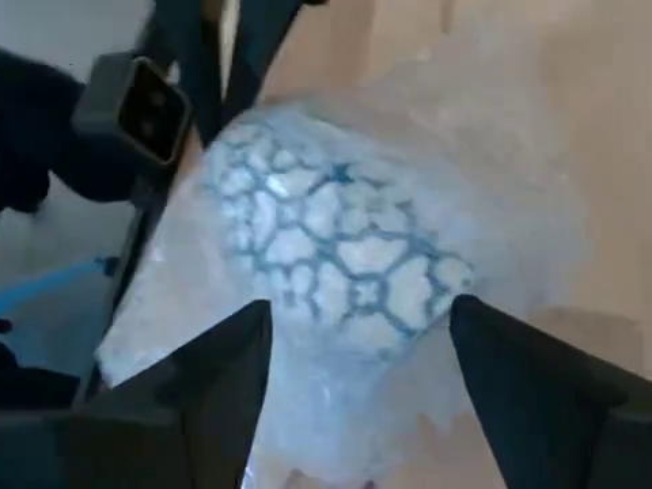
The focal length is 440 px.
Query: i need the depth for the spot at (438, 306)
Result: 11.3 cm
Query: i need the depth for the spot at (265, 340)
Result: 9.2 cm
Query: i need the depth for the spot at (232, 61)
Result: 14.2 cm
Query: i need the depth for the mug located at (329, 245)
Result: 12.3 cm
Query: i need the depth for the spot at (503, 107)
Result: 21.5 cm
